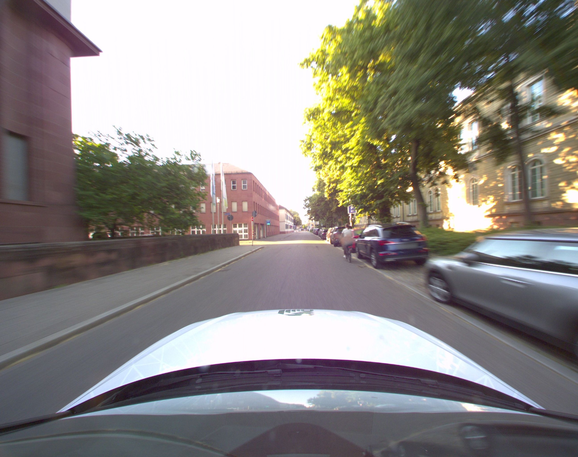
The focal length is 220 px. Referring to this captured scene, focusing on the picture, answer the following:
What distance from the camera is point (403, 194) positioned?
640 inches

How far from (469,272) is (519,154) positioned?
7.59 meters

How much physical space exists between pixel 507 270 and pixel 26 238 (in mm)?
12685

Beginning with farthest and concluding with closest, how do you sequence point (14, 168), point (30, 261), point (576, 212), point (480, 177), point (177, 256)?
point (480, 177) > point (576, 212) > point (177, 256) > point (14, 168) > point (30, 261)

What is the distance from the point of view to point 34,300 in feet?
15.5

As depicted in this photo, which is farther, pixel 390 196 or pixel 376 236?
pixel 390 196

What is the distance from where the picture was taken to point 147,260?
886 cm

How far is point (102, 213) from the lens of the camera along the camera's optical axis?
31.2 ft

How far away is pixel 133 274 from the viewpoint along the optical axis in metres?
7.38

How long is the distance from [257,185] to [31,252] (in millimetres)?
29212

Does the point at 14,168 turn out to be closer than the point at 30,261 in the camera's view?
No

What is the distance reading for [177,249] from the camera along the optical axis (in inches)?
433

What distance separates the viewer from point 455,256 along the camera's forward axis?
378 centimetres

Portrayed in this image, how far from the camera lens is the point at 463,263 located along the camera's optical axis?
370cm

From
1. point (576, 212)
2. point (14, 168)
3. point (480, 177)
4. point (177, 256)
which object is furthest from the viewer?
point (480, 177)

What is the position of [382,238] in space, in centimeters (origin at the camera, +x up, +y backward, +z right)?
(-39, -771, 320)

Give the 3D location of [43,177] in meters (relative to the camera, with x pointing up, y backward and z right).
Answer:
(1.81, -7.96, -9.19)

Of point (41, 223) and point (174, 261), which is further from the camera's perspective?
point (174, 261)

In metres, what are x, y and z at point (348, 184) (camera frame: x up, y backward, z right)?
(3.85, -19.57, 5.04)

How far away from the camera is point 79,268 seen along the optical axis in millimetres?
6128

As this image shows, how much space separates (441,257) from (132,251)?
9742 mm

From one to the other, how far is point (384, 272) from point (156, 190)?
11.1 meters

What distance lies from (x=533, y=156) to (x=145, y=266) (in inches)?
1111
